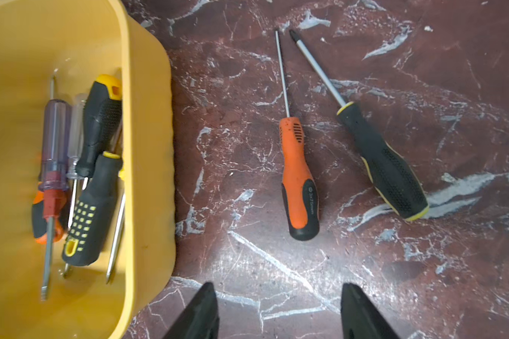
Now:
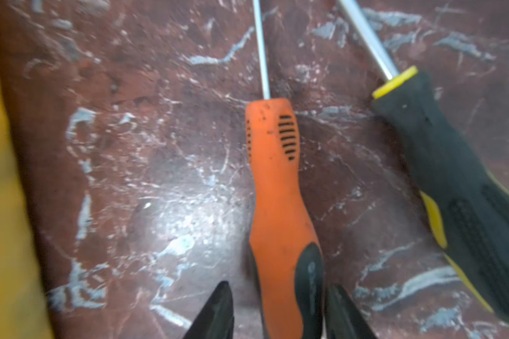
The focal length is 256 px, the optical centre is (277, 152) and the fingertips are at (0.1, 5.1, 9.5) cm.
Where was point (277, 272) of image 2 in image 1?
[294, 188]
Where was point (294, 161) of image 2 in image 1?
[301, 143]
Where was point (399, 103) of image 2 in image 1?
[345, 116]
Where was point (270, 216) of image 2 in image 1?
[290, 165]
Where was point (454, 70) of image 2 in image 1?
[376, 103]
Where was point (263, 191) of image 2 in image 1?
[287, 155]
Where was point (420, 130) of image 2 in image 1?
[354, 127]
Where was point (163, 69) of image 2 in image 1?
[244, 108]
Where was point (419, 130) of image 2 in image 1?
[354, 127]
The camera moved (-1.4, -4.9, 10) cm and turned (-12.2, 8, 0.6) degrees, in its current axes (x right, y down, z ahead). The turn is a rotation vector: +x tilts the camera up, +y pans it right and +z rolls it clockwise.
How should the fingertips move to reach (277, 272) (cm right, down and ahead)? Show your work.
Same point in image 1: (294, 188)
Lens distortion: small
Corrected for the turn = (294, 188) rotated by (12.2, -8, -0.6) degrees = (258, 133)
Parallax in y = 133 − 272 = -139 px
Pixels from centre = 133 − 152 = -19 px
Depth = (focal length × move down − pixels from centre × move ahead) / parallax = (256 × (-4.9) − (-19) × 10) / (-139) = (-1254.4 − (-190)) / (-139) = -1064.4 / (-139) = 7.7 cm
Right of the camera ≈ 0.0 cm
Down from the camera ≈ 3.3 cm
Offset = (right, down, depth) − fingertips = (0.0, 3.3, 7.7) − (0.1, 5.1, 9.5) = (-0.1, -1.8, -1.8) cm
Would closing now pinch that exact spot? no
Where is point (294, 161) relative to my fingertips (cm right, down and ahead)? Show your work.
Same point in image 1: (301, 143)
Lens distortion: small
Corrected for the turn = (301, 143) rotated by (12.2, -8, -0.6) degrees = (265, 87)
Parallax in y = 87 − 161 = -74 px
Pixels from centre = 87 − 152 = -65 px
Depth = (focal length × move down − pixels from centre × move ahead) / parallax = (256 × (-4.9) − (-65) × 10) / (-74) = (-1254.4 − (-650)) / (-74) = -604.4 / (-74) = 8.2 cm
Right of the camera = (x − centre x) × depth / focal length = (294 − 277) × 8.2 / 256 = 0.5 cm
Down from the camera = (y − centre y) × depth / focal length = (161 − 152) × 8.2 / 256 = 0.3 cm
Offset = (right, down, depth) − fingertips = (0.5, 0.3, 8.2) − (0.1, 5.1, 9.5) = (0.4, -4.8, -1.3) cm
Would closing now pinch that exact spot? no
